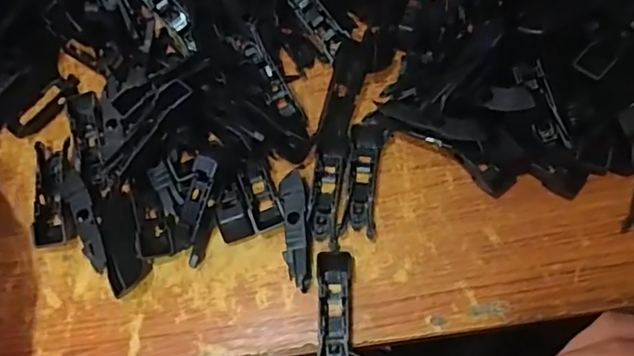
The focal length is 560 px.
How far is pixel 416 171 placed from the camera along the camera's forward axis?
334 mm

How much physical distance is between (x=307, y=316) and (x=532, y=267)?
12.8 centimetres

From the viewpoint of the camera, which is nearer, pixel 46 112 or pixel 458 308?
pixel 458 308

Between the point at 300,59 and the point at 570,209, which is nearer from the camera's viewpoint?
the point at 570,209

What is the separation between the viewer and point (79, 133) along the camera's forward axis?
0.35 metres

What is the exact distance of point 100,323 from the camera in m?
0.32

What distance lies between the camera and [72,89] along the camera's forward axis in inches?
14.72

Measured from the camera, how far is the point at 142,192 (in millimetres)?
331

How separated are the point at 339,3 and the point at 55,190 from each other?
0.21 meters

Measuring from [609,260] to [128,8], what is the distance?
32.9 cm

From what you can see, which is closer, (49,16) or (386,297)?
(386,297)

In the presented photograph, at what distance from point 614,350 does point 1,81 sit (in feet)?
1.20

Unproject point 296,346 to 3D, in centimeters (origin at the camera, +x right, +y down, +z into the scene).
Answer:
(-1.1, 9.2, 30.6)

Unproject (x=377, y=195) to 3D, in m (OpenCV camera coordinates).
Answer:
(0.036, 0.010, 0.332)

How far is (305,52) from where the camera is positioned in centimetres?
36.7

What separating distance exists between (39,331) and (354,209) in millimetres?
188

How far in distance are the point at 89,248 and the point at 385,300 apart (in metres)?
0.17

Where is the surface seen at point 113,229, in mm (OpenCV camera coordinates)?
(-114, 29, 321)

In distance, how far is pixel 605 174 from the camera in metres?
0.32

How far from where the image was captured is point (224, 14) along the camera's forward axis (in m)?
0.36

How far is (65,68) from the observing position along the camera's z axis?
37.8 cm
